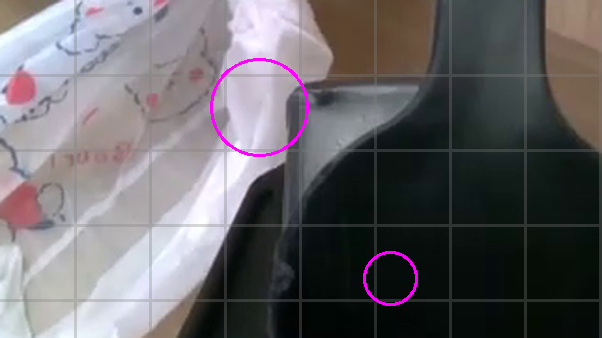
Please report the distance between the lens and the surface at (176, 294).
35.4 centimetres.
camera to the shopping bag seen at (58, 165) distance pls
46.7 centimetres.
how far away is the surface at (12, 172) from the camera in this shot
45.6 centimetres.
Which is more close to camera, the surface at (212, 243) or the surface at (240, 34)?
The surface at (212, 243).
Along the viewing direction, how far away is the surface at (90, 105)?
45.0 centimetres.
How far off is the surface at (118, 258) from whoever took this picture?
43.2 centimetres.
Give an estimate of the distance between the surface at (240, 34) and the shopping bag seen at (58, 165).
16.7 centimetres.
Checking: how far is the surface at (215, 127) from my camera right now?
47.0 centimetres.
